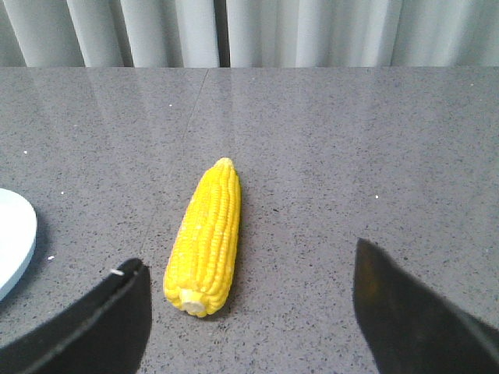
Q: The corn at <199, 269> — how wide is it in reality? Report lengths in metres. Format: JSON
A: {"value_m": 0.048}
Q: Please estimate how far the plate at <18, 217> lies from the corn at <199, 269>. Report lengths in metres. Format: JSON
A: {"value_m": 0.209}
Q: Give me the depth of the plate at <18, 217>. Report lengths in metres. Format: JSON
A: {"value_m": 0.371}
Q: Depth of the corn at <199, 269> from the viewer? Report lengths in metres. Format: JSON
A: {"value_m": 0.277}
